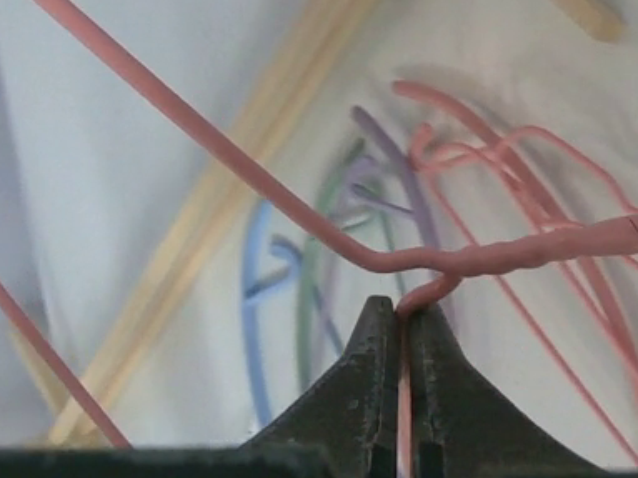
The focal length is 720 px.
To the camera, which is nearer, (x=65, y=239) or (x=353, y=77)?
(x=353, y=77)

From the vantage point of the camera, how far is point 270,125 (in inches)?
19.74

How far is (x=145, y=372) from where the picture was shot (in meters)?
0.65

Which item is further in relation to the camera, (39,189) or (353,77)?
(39,189)

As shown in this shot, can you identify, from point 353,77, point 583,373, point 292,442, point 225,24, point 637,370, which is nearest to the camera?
point 292,442

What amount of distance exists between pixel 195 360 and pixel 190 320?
0.03m

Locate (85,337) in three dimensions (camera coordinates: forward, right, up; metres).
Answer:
(0.704, -0.214, -0.091)

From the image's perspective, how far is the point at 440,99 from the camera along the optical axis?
1.339 ft

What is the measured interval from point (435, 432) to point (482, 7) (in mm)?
347

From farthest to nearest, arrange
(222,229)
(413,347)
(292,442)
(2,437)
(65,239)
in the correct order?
1. (2,437)
2. (65,239)
3. (222,229)
4. (413,347)
5. (292,442)

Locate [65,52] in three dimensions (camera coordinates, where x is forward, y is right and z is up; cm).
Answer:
(65.3, -21.7, 16.2)

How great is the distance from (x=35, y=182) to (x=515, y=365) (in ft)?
1.67

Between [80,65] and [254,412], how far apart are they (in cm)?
32.9

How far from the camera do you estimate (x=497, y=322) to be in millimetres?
411

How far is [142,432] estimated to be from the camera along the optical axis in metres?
0.67

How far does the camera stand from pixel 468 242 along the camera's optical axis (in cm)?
41.3

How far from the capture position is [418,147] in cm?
42.6

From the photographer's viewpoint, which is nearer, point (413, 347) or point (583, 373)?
point (413, 347)

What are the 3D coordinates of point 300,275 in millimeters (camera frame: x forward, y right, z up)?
(509, -11, -25)

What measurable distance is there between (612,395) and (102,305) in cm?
46.5

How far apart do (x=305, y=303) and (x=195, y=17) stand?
0.735 ft

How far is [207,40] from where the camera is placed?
0.53 meters

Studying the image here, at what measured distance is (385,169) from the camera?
44.7cm
